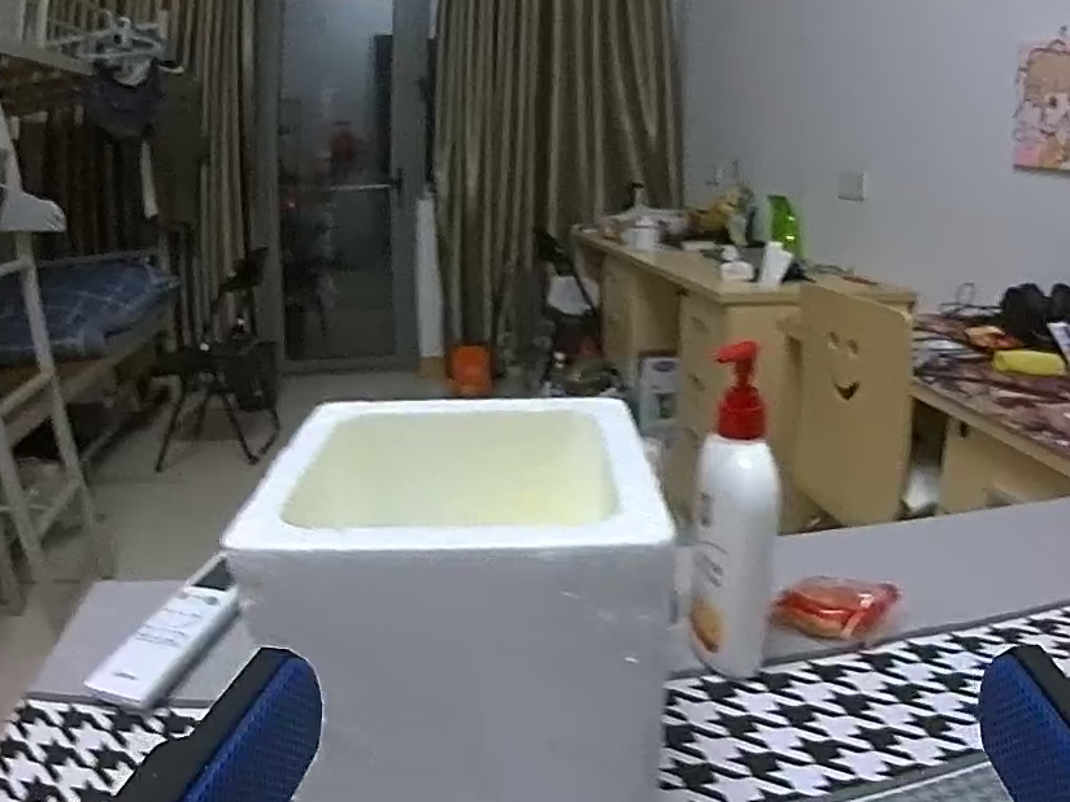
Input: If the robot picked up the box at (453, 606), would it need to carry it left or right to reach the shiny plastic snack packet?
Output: right
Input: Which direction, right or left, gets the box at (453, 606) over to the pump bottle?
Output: right
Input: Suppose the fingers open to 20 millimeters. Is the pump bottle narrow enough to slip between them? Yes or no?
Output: no
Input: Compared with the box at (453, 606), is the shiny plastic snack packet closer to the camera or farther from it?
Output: farther
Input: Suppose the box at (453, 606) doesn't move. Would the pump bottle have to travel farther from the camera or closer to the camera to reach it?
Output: closer
